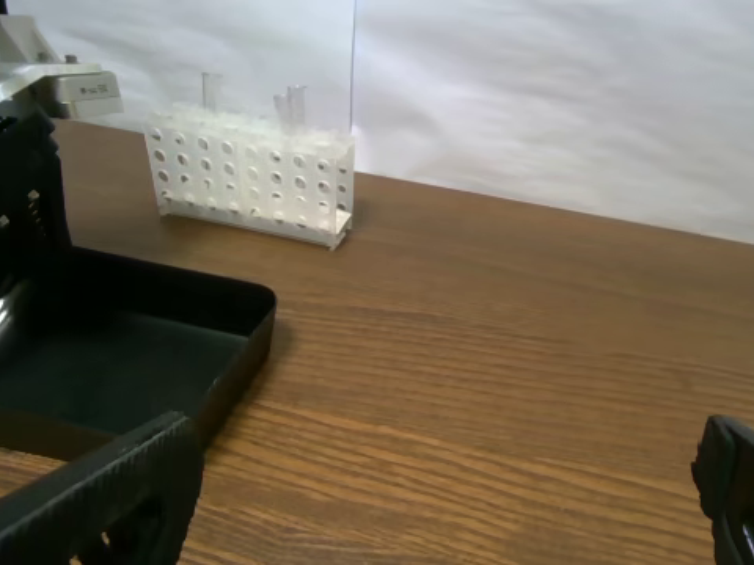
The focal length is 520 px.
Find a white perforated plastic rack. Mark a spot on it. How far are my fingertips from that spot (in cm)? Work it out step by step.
Where the fingertips would meet: at (448, 445), depth ~ 9.9 cm
White perforated plastic rack: at (248, 173), depth ~ 46.4 cm
Forward = object depth - fingertip depth = 46.4 - 9.9 = 36.5 cm
Right of the fingertips ~ -17.9 cm
Down from the fingertips ~ -13.4 cm
Straight-line distance = sqrt(forward**2 + right**2 + down**2) = sqrt(36.5**2 + (-17.9)**2 + (-13.4)**2) = 42.8 cm
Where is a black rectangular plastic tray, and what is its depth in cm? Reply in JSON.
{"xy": [132, 339], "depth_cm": 35.0}
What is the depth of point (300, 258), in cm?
46.6
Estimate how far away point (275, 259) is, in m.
0.459
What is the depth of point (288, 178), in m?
0.460
